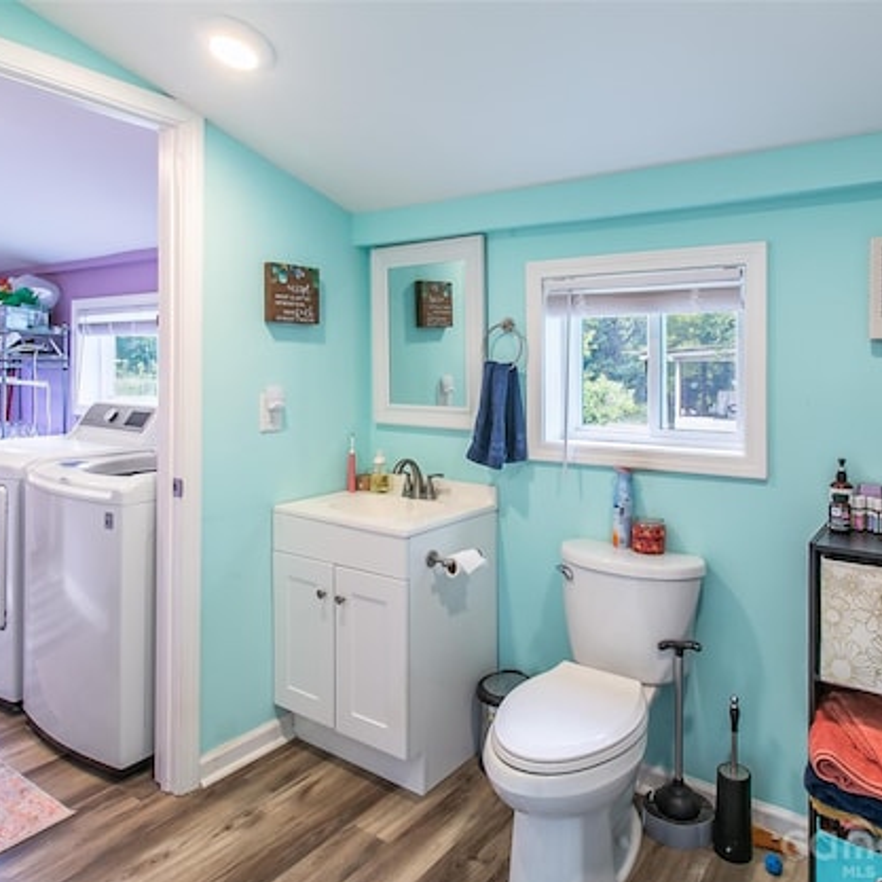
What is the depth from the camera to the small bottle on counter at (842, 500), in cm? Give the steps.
Edges: (842, 458), (840, 533)
Real size across the line of sight ≈ 19.2 cm
Size in pixels = √((842 - 840)² + (533 - 458)²) = 75 px
Focal length ≈ 720 px
Distance from the camera = focal length · real size / size in pixels = 720 · 19.2 / 75 = 184.3 cm
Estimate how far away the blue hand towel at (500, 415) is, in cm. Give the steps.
Edges: (512, 363), (493, 469)
Real size across the line of sight ≈ 36.6 cm
Size in pixels = √((512 - 493)² + (469 - 363)²) = 108 px
Distance from the camera = focal length · real size / size in pixels = 720 · 36.6 / 108 = 244.0 cm
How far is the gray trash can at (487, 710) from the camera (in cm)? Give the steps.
Edges: (527, 673), (479, 767)
Real size across the line of sight ≈ 35.6 cm
Size in pixels = √((527 - 479)² + (767 - 673)²) = 106 px
Distance from the camera = focal length · real size / size in pixels = 720 · 35.6 / 106 = 241.8 cm
